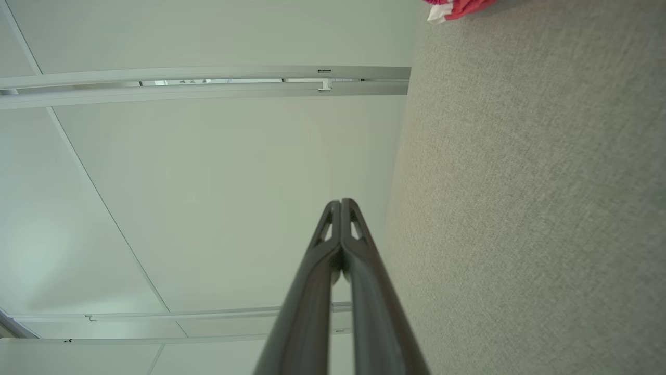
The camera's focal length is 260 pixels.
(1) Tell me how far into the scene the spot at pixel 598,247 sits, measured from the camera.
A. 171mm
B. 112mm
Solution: B. 112mm
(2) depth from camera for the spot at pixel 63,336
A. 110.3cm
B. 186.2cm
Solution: A. 110.3cm
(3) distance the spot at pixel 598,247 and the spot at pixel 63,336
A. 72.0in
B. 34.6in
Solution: A. 72.0in
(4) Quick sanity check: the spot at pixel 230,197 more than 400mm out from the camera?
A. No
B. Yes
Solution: B. Yes
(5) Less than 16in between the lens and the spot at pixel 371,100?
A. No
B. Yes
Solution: A. No
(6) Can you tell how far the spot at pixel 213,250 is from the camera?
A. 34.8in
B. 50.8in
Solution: A. 34.8in
